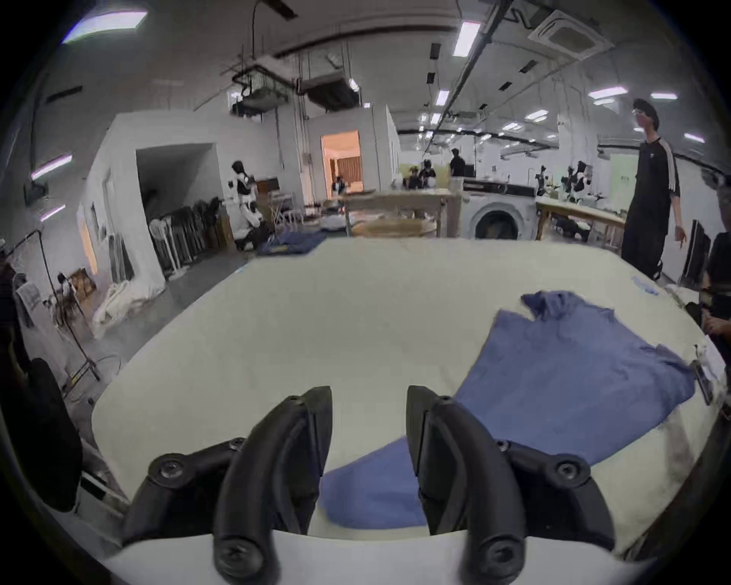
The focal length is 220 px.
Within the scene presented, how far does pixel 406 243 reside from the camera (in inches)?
35.07

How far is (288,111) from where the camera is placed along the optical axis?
426.5 cm

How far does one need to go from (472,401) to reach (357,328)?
0.791 feet

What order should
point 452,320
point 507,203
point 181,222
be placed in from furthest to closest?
point 181,222, point 507,203, point 452,320

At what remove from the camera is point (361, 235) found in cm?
172.2

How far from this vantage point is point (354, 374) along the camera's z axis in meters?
0.31

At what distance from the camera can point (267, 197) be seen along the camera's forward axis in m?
4.41

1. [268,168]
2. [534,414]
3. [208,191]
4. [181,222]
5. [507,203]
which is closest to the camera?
[534,414]

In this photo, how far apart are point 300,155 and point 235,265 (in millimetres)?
4024

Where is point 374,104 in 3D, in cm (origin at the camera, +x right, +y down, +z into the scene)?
(23.0, -524.9, 453.7)

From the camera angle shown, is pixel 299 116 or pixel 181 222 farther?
pixel 299 116

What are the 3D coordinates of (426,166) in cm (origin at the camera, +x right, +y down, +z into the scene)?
(166.2, -346.3, 514.1)

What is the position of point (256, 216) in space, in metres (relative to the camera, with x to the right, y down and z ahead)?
(-1.838, -1.286, 3.197)

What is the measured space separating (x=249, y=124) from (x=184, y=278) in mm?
4206

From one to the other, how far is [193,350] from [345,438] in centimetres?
37.9

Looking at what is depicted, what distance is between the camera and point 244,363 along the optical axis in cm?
33.8

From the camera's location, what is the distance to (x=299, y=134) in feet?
15.59

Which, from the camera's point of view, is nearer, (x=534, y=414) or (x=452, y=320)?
(x=534, y=414)

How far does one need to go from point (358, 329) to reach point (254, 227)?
11.629ft

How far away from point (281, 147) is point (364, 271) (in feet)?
20.27

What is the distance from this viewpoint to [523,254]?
0.71 metres

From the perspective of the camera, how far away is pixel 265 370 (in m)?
0.33

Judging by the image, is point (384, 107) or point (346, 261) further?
point (384, 107)
